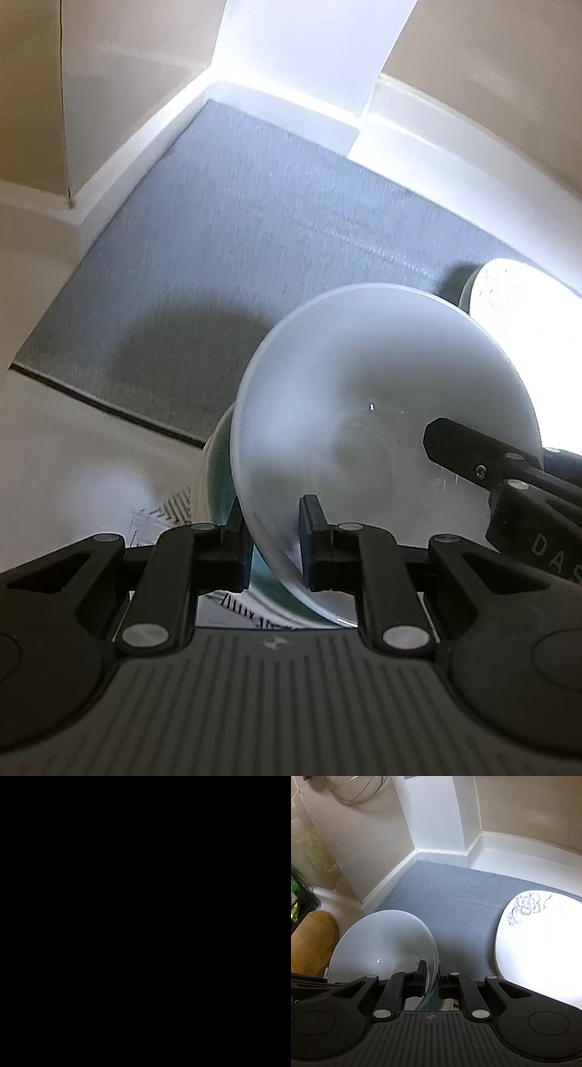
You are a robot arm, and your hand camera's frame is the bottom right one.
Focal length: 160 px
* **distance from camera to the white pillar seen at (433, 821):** 36.2 cm
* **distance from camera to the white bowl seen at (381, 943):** 16.9 cm
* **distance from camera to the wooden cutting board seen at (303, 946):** 34.5 cm
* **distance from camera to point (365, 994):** 6.6 cm
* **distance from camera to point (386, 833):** 33.8 cm
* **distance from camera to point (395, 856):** 39.3 cm
